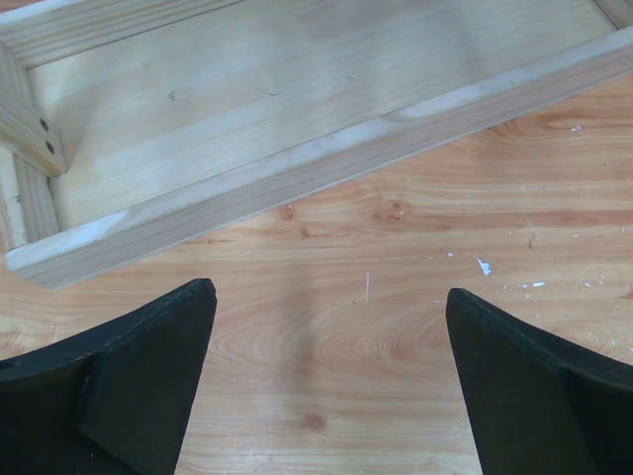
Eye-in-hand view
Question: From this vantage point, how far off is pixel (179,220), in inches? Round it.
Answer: 12 inches

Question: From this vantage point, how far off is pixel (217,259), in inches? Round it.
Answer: 13 inches

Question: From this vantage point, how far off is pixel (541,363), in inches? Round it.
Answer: 3 inches

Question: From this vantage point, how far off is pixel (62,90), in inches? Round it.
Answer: 15 inches

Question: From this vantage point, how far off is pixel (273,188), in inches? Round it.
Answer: 13 inches

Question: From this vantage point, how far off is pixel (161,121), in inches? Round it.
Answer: 15 inches

